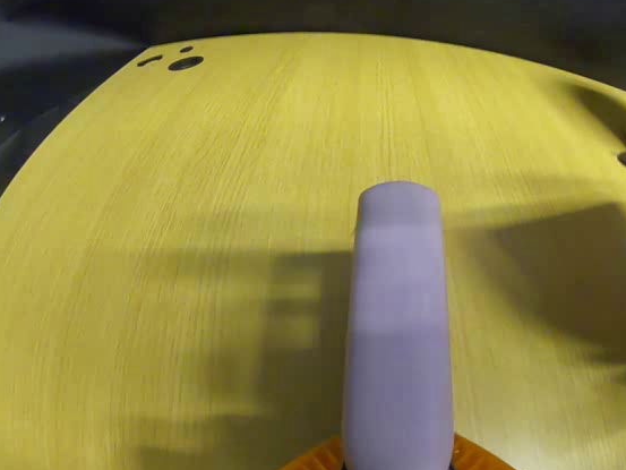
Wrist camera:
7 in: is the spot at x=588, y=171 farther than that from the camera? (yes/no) Yes.
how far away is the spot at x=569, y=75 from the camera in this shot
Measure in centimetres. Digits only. 51.9
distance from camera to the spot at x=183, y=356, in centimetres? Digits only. 20.8
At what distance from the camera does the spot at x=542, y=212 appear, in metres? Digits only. 0.272
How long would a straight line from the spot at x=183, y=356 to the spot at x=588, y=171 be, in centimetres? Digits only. 43.4
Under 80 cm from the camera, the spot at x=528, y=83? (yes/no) Yes.
